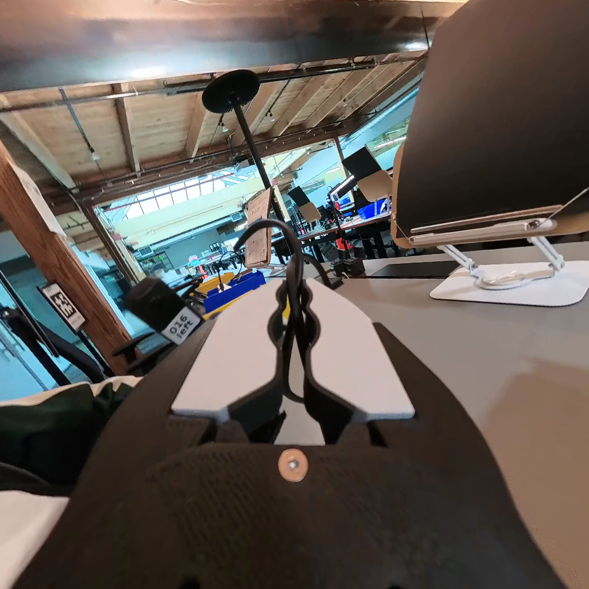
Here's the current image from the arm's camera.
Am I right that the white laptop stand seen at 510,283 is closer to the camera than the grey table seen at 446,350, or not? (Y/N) N
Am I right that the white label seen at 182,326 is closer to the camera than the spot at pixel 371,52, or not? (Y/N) Y
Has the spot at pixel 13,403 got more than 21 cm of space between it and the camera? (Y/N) Y
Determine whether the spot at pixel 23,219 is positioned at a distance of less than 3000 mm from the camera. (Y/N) Y
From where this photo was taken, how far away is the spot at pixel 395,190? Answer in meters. 0.550 m
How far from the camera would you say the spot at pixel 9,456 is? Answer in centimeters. 30.8 cm
